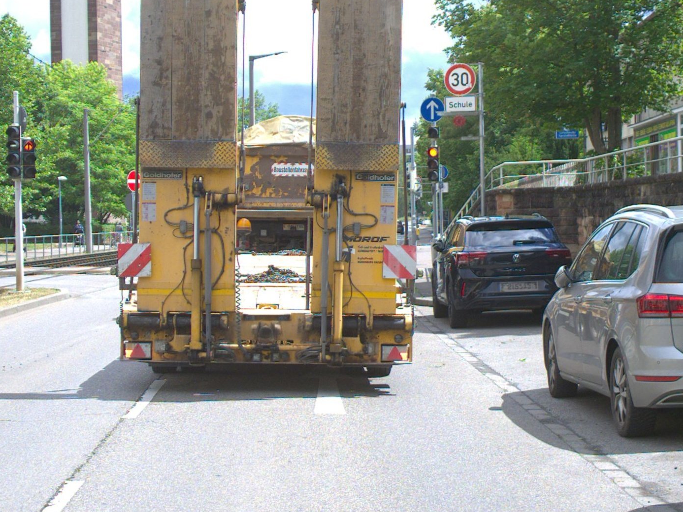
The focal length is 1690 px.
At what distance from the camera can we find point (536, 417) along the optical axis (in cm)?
1319

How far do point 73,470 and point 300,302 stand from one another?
5.04 metres

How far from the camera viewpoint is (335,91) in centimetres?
1418

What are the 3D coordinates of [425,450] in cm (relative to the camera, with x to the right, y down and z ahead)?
(57, 130, 1138)

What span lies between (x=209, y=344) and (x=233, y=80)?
7.28 feet

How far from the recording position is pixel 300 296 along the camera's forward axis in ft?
49.6

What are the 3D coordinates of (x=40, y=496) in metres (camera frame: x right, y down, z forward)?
(-1.66, 1.32, 9.28)

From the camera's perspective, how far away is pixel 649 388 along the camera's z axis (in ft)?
36.2

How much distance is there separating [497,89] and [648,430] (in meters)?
20.2

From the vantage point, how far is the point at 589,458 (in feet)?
36.3

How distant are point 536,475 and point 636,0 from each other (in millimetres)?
22855

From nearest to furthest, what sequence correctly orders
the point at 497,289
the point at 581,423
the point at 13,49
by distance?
the point at 581,423 < the point at 497,289 < the point at 13,49

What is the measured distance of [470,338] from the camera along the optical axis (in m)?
21.8

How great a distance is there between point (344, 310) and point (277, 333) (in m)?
0.68

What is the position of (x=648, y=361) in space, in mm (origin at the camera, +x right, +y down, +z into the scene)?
(2007, 683, 11097)

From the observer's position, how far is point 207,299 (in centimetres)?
1401

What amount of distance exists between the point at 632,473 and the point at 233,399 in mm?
4858

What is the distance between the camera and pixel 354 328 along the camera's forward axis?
46.8 feet

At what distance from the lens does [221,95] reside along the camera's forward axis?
14.2 metres

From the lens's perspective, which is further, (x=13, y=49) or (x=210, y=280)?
(x=13, y=49)

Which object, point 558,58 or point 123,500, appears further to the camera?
point 558,58

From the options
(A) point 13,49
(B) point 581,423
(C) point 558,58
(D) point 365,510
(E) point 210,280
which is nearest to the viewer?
(D) point 365,510

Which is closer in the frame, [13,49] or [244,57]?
[244,57]
